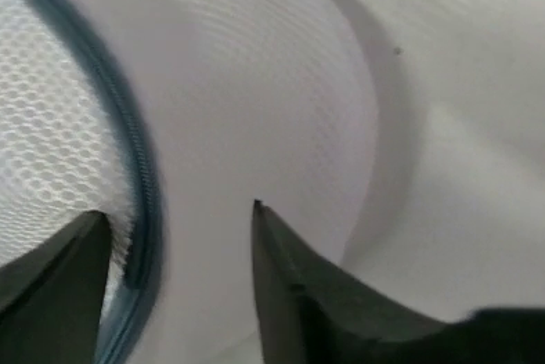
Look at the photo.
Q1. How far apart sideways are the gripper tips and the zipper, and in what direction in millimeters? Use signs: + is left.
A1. +16

